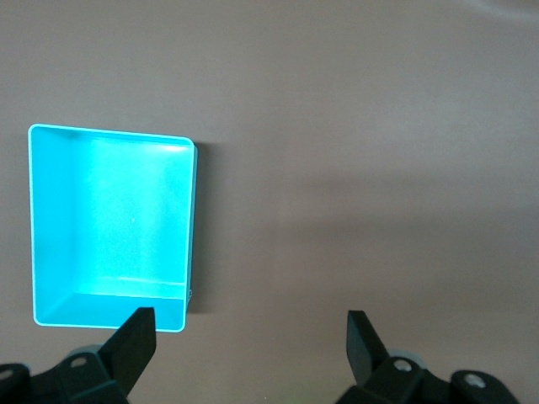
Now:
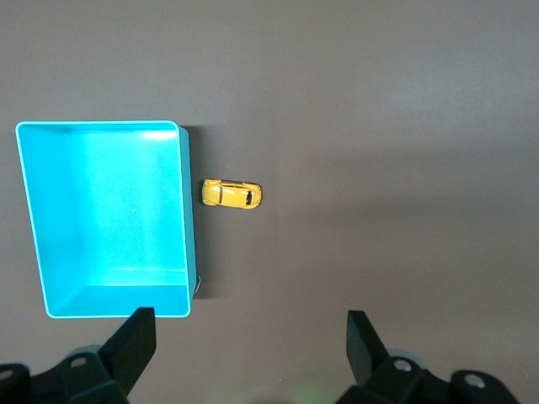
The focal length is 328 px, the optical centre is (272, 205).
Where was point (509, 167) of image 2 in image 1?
[490, 198]
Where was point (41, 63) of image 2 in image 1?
[54, 72]
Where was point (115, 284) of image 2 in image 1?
[107, 294]
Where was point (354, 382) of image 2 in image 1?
on the gripper
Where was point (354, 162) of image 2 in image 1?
[349, 185]
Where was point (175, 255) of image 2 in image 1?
[170, 266]
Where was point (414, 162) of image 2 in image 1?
[405, 188]
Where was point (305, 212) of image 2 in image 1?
[300, 230]
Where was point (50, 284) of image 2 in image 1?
[43, 290]
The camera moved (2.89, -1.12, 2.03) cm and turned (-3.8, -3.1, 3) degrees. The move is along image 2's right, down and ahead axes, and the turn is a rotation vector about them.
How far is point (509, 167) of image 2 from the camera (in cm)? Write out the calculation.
In image 1: (490, 198)
Lens distortion: small
With the camera's turn undone = (490, 198) rotated by (3.8, 3.1, -3) degrees = (516, 163)
Shift in x = 516 − 509 = 7 px, too small to triangulate
Estimated depth ≈ 60.7 cm
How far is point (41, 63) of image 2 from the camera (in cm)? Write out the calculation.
In image 1: (54, 72)
Lens distortion: small
With the camera's turn undone = (54, 72) rotated by (3.8, 3.1, -3) degrees = (66, 62)
Shift in x = 66 − 41 = 25 px
Pixels from centre = 66 − 272 = -206 px
Depth = (focal length × move right − pixels from centre × move ahead) ÷ shift = (328 × 2.89 − (-206) × 2.03) ÷ 25 = (947.92 − (-418.18)) ÷ 25 = 1366.1 ÷ 25 = 54.6 cm
